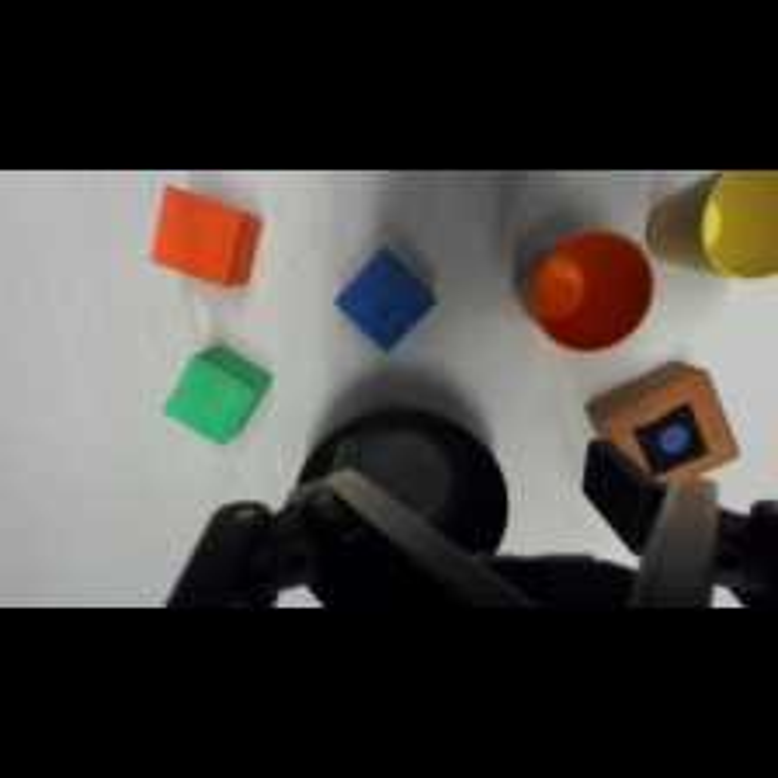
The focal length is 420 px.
> Trimming a strip off just one side edge, which side, right or left, would you crop to cut out the block at pixel x=220, y=390 but keep the orange cup at pixel x=595, y=290?
left
> Assuming the lens faces south, is the yellow cup at pixel x=724, y=224 west or east of the block at pixel x=220, y=390?
west
> For someone behind the camera facing the same way, is the orange cup at pixel x=595, y=290 on their right-hand side?
yes
> Which of the yellow cup at pixel x=724, y=224 or the block at pixel x=220, y=390 has the larger y coordinate if y increases upward in the image?
the yellow cup
> For someone facing the lens head-on, which arm, left or right, would have to reach across their body to touch the yellow cup at pixel x=724, y=224?
right
> In a coordinate system for this image where y increases upward, would the block at pixel x=220, y=390 get a lower y value than the yellow cup at pixel x=724, y=224?
yes
